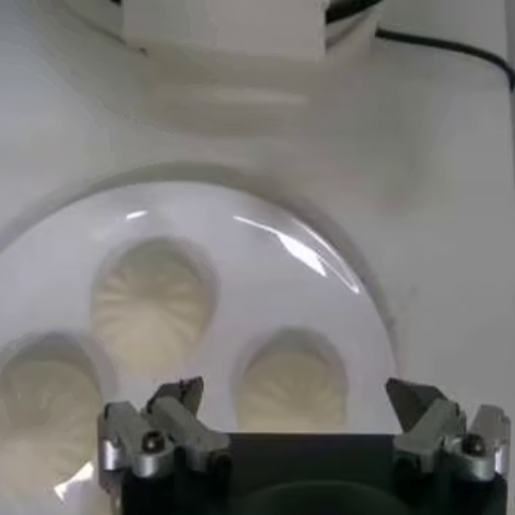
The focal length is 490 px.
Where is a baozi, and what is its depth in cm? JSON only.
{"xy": [292, 387], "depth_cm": 35.9}
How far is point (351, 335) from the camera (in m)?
0.368
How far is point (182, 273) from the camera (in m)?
0.343
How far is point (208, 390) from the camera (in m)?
0.350
